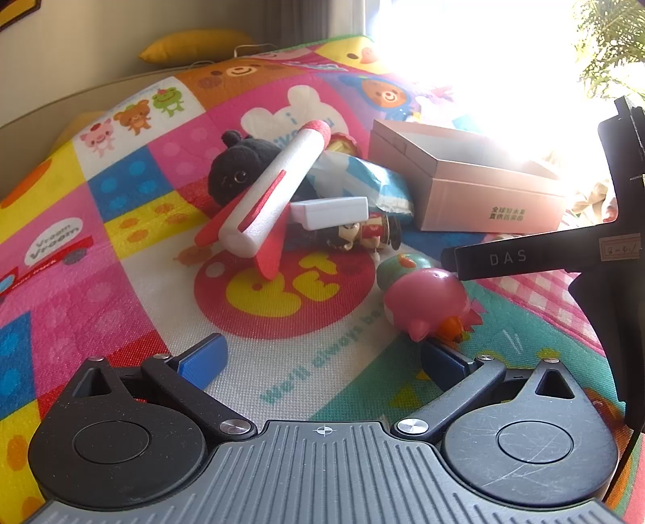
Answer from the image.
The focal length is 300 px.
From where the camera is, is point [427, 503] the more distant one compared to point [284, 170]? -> no
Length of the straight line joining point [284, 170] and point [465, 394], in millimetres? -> Looks like 188 mm.
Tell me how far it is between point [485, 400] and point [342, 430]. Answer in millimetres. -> Estimated: 48 mm.
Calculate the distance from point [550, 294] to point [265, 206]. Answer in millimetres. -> 236 mm
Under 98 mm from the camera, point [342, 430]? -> yes
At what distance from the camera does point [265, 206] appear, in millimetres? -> Depth: 192 mm.
